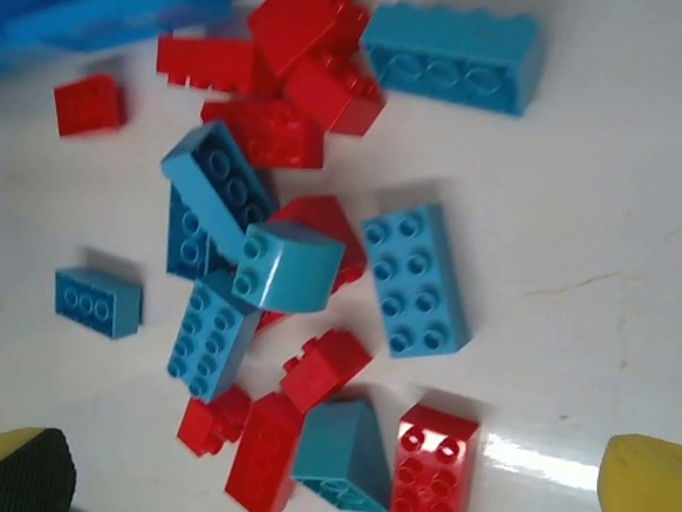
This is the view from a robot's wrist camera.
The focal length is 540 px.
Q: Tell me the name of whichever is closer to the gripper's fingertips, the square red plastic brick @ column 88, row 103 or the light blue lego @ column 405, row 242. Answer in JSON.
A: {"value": "light blue lego"}
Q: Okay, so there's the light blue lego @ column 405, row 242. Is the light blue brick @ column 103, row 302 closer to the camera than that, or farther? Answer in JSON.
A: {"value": "farther"}
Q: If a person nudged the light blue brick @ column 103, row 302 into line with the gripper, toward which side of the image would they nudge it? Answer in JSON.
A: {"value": "right"}
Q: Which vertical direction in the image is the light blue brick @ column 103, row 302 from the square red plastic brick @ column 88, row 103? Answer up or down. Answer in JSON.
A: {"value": "down"}
